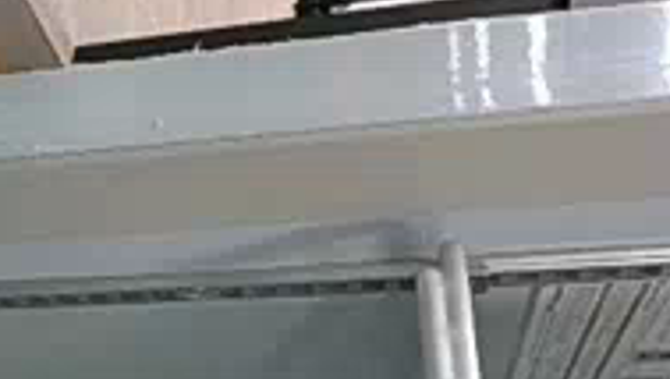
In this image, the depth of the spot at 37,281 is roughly 300mm.
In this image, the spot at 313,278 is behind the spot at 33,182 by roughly 49mm.
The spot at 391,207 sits 266mm from the camera.
